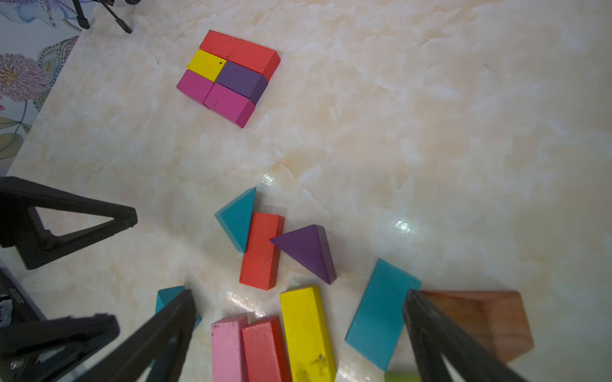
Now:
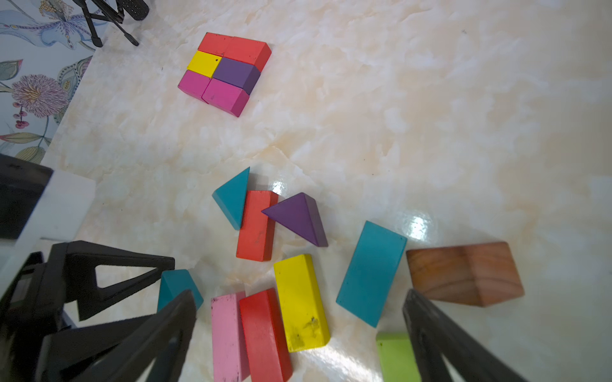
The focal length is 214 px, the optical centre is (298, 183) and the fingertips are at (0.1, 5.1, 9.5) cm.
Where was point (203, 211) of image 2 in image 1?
[203, 226]
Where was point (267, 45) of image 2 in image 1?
[276, 53]
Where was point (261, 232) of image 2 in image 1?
[267, 259]
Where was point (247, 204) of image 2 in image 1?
[253, 227]
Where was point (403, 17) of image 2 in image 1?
[423, 41]
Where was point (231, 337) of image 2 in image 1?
[233, 368]
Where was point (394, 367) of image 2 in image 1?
out of view
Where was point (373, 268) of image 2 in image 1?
[385, 308]
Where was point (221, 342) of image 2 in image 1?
[222, 372]
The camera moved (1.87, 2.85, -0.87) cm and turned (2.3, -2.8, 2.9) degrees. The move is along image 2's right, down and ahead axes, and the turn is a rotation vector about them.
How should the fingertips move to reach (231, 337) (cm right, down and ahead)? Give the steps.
Match in image 1: (233, 368)
Lens distortion: small
Corrected for the turn = (233, 368) rotated by (-2.3, 2.8, -2.9) degrees = (252, 384)
Parallax in y = 384 - 337 = 47 px
Pixels from centre = 384 - 183 = 201 px
Depth = (focal length × move down - pixels from centre × move ahead) / parallax = (214 × 2.85 - 201 × (-0.87)) / 47 = (609.9 - (-174.87)) / 47 = 784.77 / 47 = 16.7 cm
Right of the camera ≈ -5.2 cm
Down from the camera ≈ 11.3 cm
Offset = (right, down, depth) - fingertips = (-5.2, 11.3, 16.7) - (0.1, 5.1, 9.5) = (-5.3, 6.2, 7.2) cm
Would closing now pinch that exact spot? no
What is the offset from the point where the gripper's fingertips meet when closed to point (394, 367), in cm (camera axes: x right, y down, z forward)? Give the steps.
Match in image 1: out of view, so can't triangulate
Depth by eye ≈ 13.2 cm
Right of the camera ≈ 5.9 cm
Down from the camera ≈ 10.6 cm
Offset = (right, down, depth) - fingertips = (5.9, 10.6, 13.2) - (0.1, 5.1, 9.5) = (5.8, 5.5, 3.7) cm
Would closing now pinch that exact spot? no
